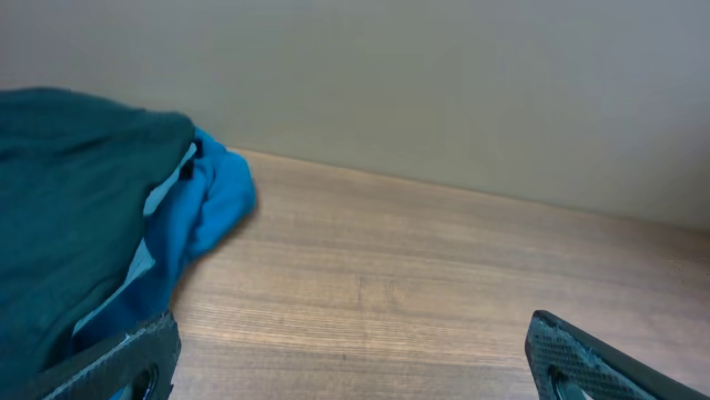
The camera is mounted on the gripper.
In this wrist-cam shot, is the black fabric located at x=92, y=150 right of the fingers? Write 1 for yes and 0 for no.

0

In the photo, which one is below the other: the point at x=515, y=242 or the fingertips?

the fingertips

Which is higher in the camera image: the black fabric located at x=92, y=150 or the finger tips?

the black fabric located at x=92, y=150

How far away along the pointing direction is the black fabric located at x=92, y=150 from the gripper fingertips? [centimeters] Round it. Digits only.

28

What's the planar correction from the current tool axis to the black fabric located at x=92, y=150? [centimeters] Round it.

27 to the left, 4 down

